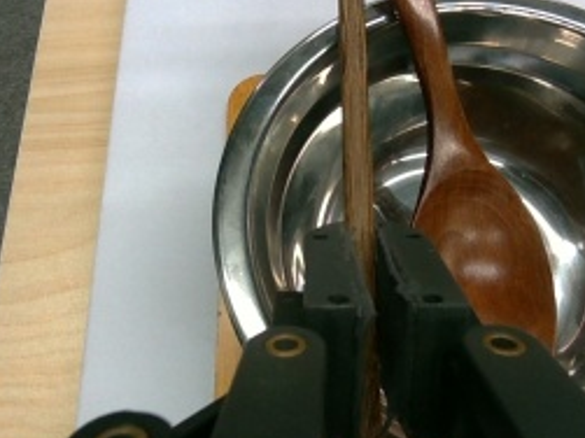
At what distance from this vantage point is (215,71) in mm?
195

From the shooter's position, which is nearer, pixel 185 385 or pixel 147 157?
pixel 185 385

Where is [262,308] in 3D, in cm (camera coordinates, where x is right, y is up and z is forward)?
(-0.6, -1.9, 10.9)

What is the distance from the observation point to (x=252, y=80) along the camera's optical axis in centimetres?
18.8

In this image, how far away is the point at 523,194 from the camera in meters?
0.156

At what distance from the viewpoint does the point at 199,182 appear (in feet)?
0.581

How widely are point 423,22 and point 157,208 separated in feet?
0.335

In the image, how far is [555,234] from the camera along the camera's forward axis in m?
0.152

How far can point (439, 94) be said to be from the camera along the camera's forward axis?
5.30 inches

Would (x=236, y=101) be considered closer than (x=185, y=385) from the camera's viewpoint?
No

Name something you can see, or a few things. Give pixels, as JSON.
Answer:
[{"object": "stick", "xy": [355, 89]}]

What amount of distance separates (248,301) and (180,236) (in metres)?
0.067

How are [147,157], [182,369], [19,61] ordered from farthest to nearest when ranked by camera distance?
1. [19,61]
2. [147,157]
3. [182,369]

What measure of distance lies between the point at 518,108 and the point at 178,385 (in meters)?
0.133

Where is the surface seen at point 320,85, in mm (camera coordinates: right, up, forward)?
(8, 37, 139)

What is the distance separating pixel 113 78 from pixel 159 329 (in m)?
0.118

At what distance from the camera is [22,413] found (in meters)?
0.167

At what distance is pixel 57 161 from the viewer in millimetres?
204
